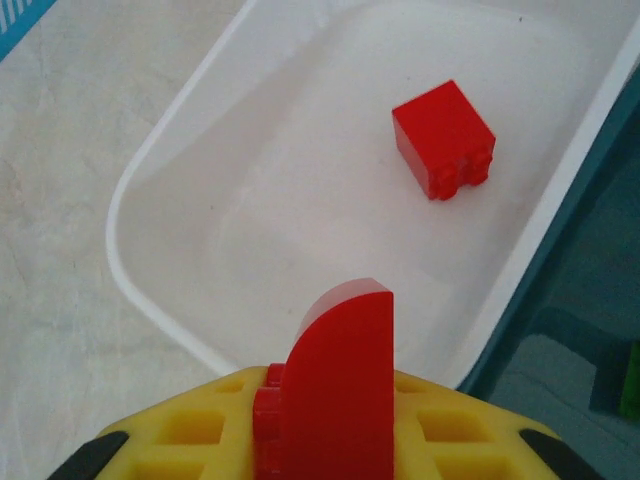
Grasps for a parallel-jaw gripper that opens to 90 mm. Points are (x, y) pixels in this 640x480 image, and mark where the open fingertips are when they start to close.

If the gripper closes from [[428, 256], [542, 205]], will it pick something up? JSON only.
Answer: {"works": false, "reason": "misses"}

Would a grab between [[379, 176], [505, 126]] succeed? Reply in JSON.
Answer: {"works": true}

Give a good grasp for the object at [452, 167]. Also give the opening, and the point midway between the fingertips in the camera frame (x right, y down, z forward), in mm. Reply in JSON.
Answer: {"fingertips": [[391, 178], [493, 128]], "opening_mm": 56, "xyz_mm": [64, -44, 198]}

